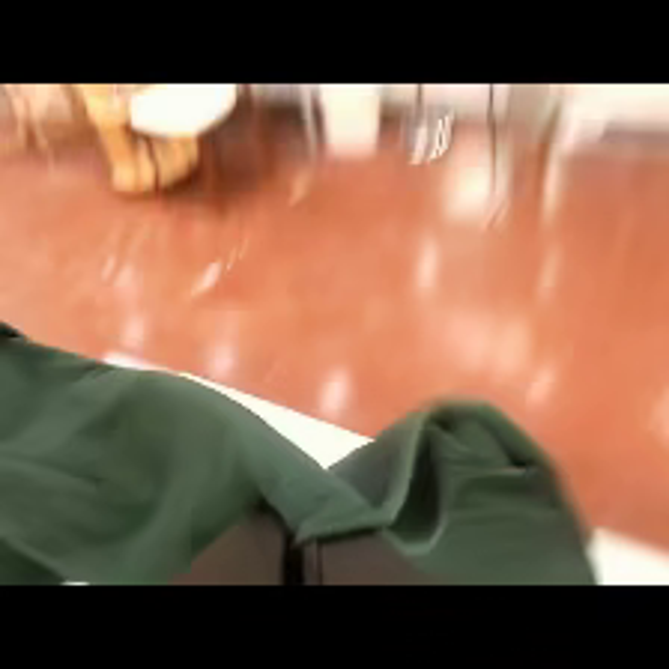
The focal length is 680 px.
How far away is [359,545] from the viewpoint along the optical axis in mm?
150
